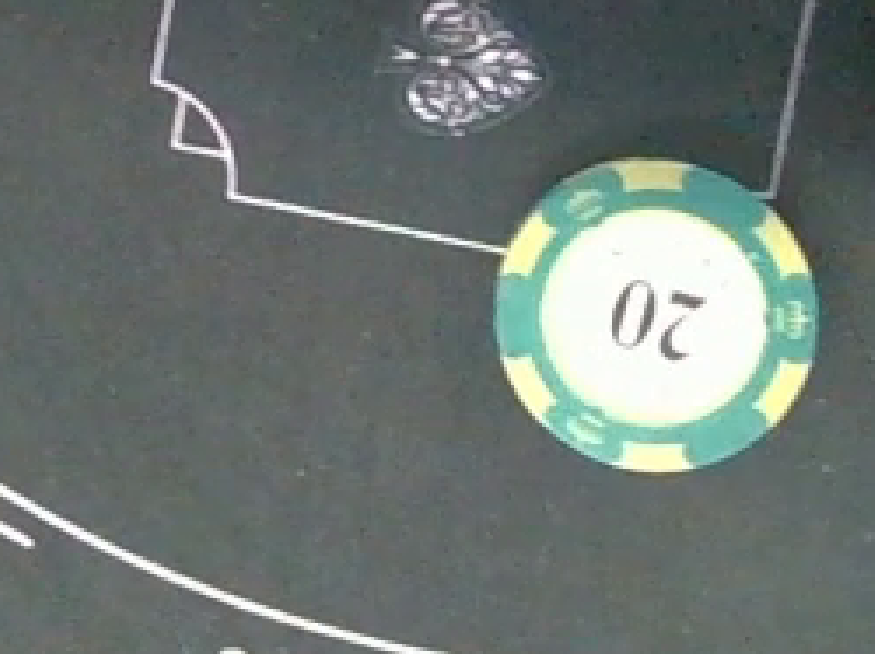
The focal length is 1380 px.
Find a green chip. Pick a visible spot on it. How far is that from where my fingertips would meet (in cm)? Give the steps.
Where the fingertips would meet: at (288, 641), depth ≈ 9.6 cm
Green chip: at (656, 285), depth ≈ 17.5 cm
Ahead = object depth − fingertip depth = 17.5 − 9.6 = 7.9 cm
Right of the fingertips ≈ 4.9 cm
Down from the fingertips ≈ -1.8 cm
Distance = √(ahead² + right² + down²) = √(7.9² + 4.9² + (-1.8)²) = 9.5 cm
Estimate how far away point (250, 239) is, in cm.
19.6
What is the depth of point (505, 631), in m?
0.189
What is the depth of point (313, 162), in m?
0.194
